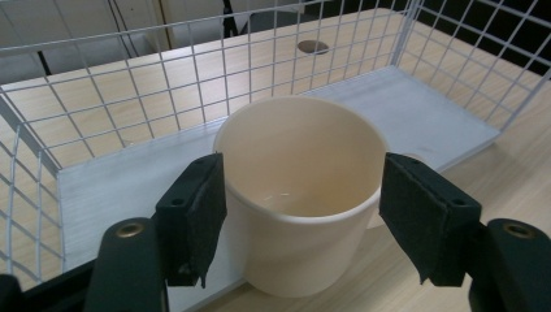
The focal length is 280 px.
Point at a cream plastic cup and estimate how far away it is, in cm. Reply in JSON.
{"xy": [303, 150], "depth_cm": 18.3}
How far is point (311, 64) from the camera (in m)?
0.39
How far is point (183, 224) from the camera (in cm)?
6.7
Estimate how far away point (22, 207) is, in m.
0.22
